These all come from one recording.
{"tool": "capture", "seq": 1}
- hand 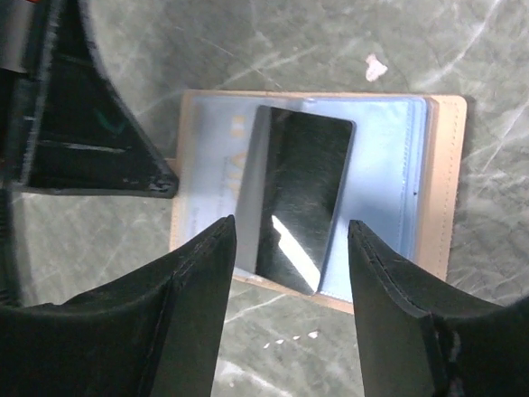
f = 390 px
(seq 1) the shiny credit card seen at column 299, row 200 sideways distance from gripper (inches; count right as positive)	+0.1
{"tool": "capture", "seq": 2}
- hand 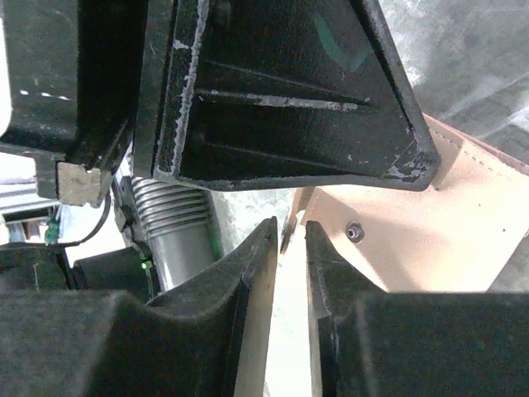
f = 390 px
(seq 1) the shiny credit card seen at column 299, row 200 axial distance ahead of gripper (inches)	1.3
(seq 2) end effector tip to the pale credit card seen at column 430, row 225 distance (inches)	2.0
